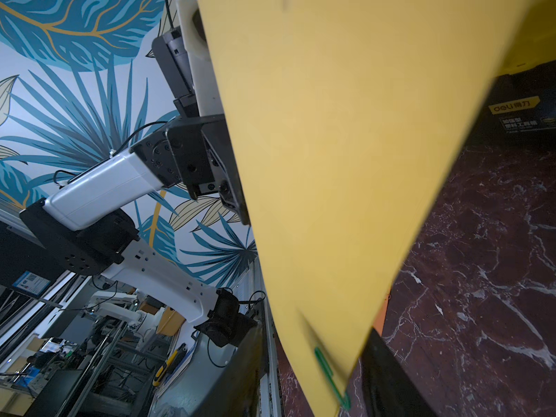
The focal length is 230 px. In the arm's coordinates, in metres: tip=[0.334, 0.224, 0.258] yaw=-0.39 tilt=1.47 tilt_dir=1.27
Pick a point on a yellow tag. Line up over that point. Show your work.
Yellow tag: at (513, 107)
Going straight down, the gripper lands: below the picture
Gap right in the picture ≈ 0.207 m
Gap up in the picture ≈ 0.265 m
Picture right, in the arm's axes = (cos(yaw), sin(yaw)) = (cos(-0.39), sin(-0.39)) = (0.925, -0.380)
Picture up, in the arm's axes = (-sin(yaw), cos(yaw)) = (0.380, 0.925)
Move = gap right * picture right + gap up * picture up = 0.207 * (0.925, -0.380) + 0.265 * (0.380, 0.925) = (0.292, 0.166) m
New position = tip + move = (0.334, 0.224) + (0.292, 0.166) = (0.626, 0.390) m
Length of the move = sqrt(0.292^2 + 0.166^2) = 0.336 m
Lined up before the move (within 0.02 m)? 0.336 >= 0.02, so no
